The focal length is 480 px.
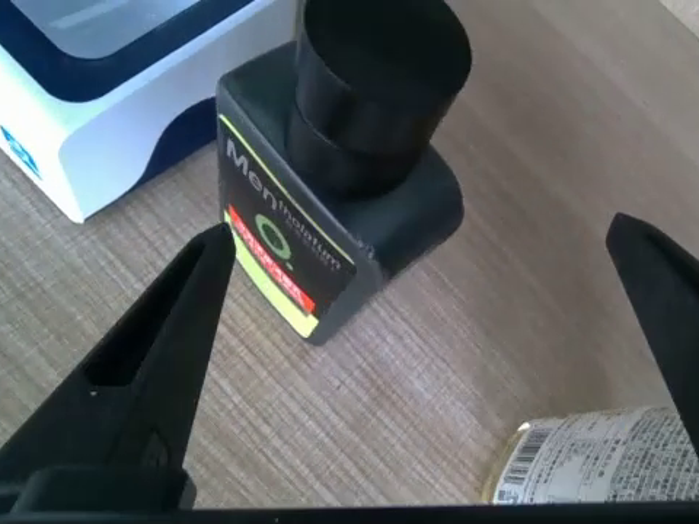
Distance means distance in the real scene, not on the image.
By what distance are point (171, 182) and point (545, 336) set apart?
0.183 m

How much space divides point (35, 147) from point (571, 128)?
253 millimetres

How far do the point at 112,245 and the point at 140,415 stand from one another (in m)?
0.134

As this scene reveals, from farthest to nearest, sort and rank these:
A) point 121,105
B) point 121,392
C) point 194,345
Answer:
point 121,105, point 194,345, point 121,392

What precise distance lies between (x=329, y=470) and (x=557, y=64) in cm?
25.2

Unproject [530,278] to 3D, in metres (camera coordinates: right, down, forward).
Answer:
(0.091, 0.008, 0.229)

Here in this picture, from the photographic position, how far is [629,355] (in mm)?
226

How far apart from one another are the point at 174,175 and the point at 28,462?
0.156 meters

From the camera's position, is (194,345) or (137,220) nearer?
(194,345)

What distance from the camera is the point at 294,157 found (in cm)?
10.3

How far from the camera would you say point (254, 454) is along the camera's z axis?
17.9 cm

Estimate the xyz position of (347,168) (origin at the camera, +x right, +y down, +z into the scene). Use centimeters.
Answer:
(0.0, -1.9, 9.5)

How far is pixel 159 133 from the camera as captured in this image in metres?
0.174

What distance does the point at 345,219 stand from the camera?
4.10 inches

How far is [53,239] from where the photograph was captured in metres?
0.185

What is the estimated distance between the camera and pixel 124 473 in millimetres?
63

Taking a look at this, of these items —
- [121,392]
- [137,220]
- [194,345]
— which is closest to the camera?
[121,392]

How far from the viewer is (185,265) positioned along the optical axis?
0.100m

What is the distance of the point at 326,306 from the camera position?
5.63 inches

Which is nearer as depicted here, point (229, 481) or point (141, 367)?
point (141, 367)

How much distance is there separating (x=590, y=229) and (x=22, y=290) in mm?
259

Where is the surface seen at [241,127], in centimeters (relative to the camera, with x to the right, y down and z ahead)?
(-2.5, -3.1, 11.0)

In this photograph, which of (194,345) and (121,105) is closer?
(194,345)
